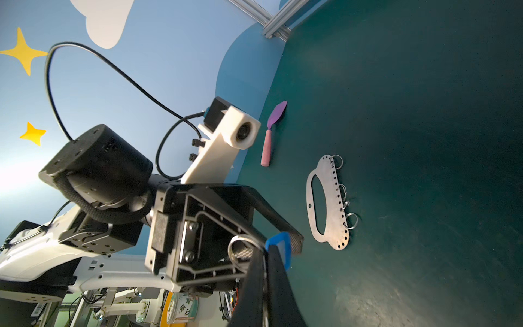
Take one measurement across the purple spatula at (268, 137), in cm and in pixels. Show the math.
True span ≈ 19.7 cm
Endpoints: (261, 165), (279, 103)
Span in the image = √((279 - 261)² + (165 - 103)²) = 65 px
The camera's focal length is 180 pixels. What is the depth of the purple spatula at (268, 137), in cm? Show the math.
Distance from the camera = focal length · true span / span in the image = 180 · 19.7 / 65 = 54.6 cm
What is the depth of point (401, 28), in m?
0.294
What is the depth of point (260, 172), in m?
0.574
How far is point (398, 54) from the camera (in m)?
0.285
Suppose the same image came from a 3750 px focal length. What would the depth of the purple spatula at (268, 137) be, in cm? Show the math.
Distance from the camera = focal length · true span / span in the image = 3750 · 19.7 / 65 = 1136.5 cm
